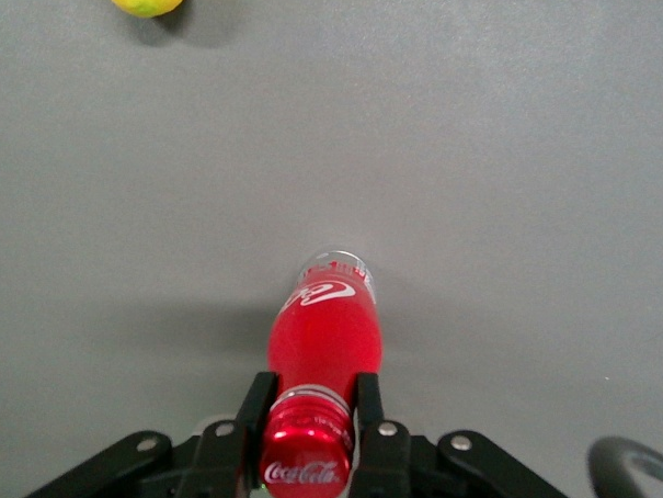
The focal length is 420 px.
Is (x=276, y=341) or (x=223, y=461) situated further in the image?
(x=276, y=341)

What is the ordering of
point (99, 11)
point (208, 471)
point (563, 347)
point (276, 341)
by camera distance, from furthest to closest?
1. point (563, 347)
2. point (99, 11)
3. point (276, 341)
4. point (208, 471)

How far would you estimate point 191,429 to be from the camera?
0.328 m

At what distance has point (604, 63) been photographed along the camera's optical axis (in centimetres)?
26.6

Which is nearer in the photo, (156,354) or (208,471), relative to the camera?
(208,471)

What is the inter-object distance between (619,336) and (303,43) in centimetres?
30.2

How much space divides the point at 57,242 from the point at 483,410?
337mm

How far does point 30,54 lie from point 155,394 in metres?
0.251

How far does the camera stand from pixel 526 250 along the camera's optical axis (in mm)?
292

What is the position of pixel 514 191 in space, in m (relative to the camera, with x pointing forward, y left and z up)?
(0.285, -0.124, 0.039)

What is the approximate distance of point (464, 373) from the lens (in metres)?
0.311

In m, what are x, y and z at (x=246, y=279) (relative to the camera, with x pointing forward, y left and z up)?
(0.303, 0.061, -0.022)

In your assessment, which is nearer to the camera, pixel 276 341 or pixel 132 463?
pixel 132 463

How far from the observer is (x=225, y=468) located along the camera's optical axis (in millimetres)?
96

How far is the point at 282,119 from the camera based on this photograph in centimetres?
28.1

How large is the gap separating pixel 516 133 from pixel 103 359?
338mm

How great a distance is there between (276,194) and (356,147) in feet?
0.207

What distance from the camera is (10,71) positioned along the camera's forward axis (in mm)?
280

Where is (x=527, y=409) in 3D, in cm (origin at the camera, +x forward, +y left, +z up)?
(31.5, -14.9, -12.2)

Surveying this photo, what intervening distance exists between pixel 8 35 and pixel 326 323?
11.36 inches

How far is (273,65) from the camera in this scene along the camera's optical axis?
10.81 inches

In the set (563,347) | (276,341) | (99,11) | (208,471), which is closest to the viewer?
(208,471)

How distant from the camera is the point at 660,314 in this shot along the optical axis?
0.297m
